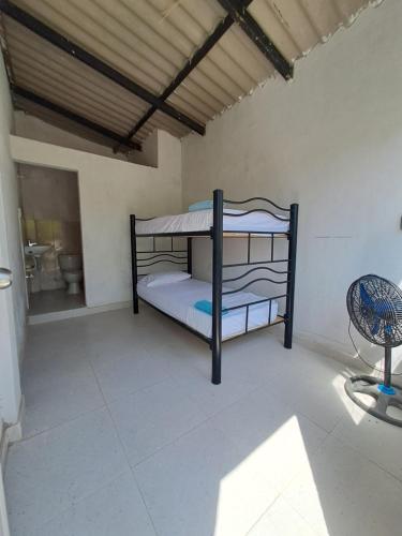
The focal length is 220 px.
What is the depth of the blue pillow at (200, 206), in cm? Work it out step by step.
Edges: (188, 207), (213, 204)
Real size ≈ 23.6 cm
Size in pixels = sqrt((213 - 188)^2 + (207 - 204)^2) = 25 px
Depth = focal length * real size / size in pixels = 220 * 23.6 / 25 = 207.7 cm
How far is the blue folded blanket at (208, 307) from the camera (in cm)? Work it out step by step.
Edges: (196, 302), (224, 314)
Real size ≈ 27.6 cm
Size in pixels = sqrt((224 - 196)^2 + (314 - 302)^2) = 30 px
Depth = focal length * real size / size in pixels = 220 * 27.6 / 30 = 202.4 cm
